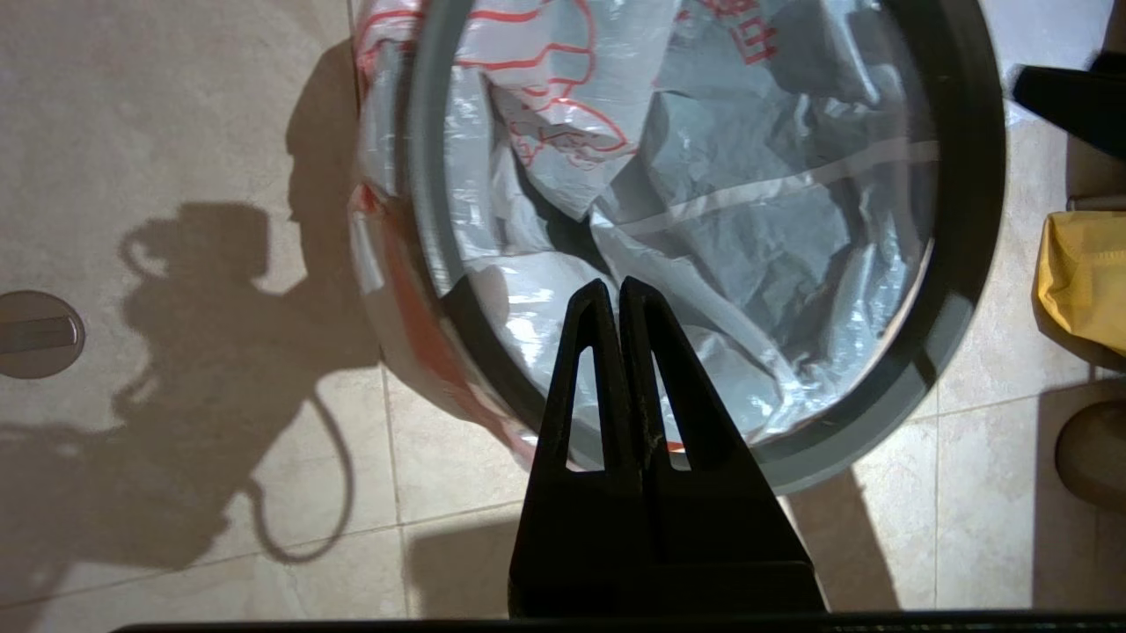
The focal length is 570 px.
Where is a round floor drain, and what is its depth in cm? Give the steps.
Location: (34, 334)
Endpoints: (42, 292), (42, 378)
Apparent span = 378 − 292 = 86 px
Real span ≈ 6.1 cm
Depth = focal length × real span ÷ apparent span = 570 × 6.1 ÷ 86 = 40.4 cm
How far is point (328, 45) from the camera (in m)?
0.446
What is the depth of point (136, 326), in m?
0.419
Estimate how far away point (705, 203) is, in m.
0.321
